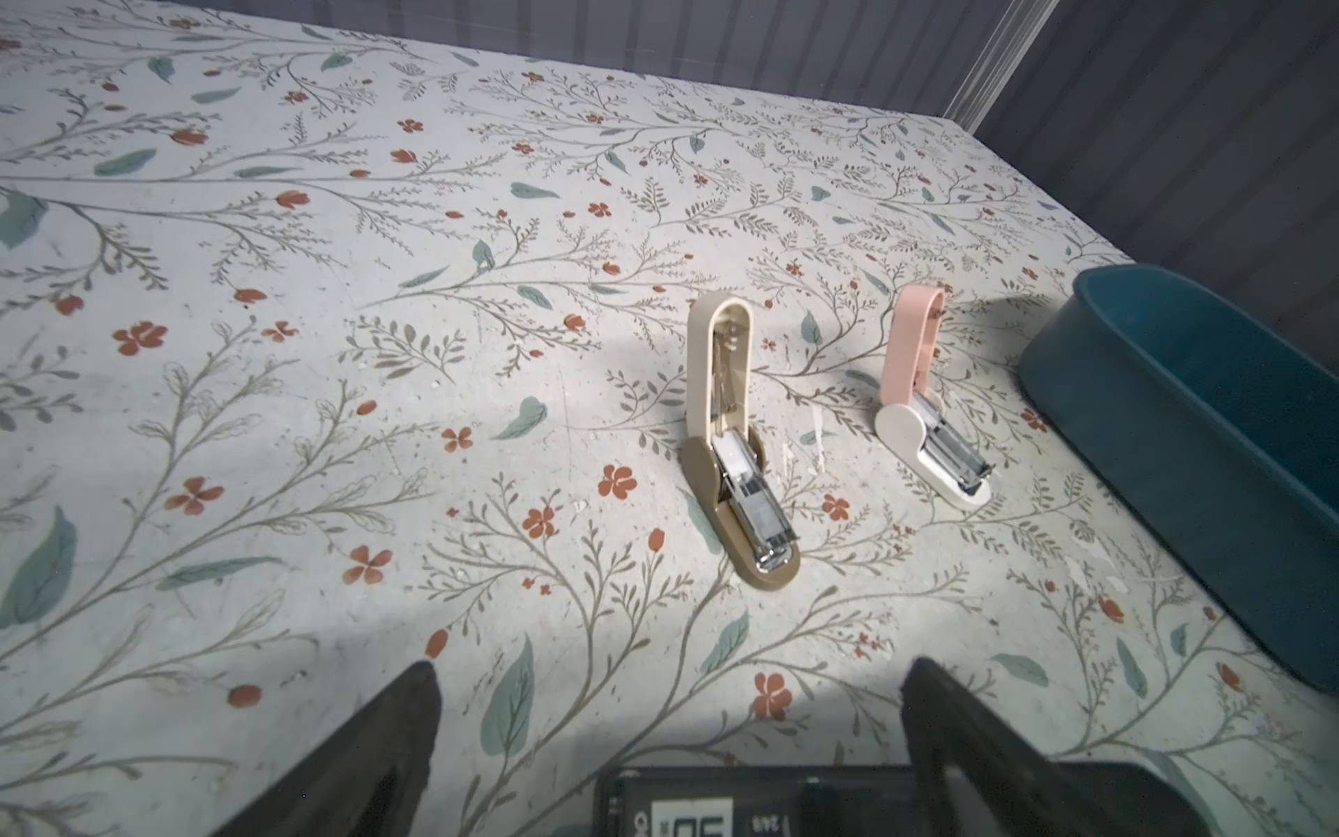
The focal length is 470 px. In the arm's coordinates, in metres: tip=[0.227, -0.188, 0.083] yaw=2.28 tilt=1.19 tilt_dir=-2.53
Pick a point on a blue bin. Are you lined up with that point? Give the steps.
Blue bin: pixel (1197, 411)
Going straight down, the gripper lands at: (613, 749)
Offset right in the picture ≈ 0.272 m
Offset up in the picture ≈ 0.128 m
Picture right, in the arm's axes = (cos(yaw), sin(yaw)) = (cos(2.28), sin(2.28)) = (-0.651, 0.759)
Picture up, in the arm's axes = (-sin(yaw), cos(yaw)) = (-0.759, -0.651)
Move = offset right * picture right + offset up * picture up = 0.272 * (-0.651, 0.759) + 0.128 * (-0.759, -0.651) = (-0.274, 0.123) m
Goal = tip + move = (0.227, -0.188) + (-0.274, 0.123) = (-0.047, -0.065) m
Length of the move = sqrt((-0.274)^2 + 0.123^2) = 0.300 m
Lined up (within 0.02 m)? 0.300 >= 0.02, so no
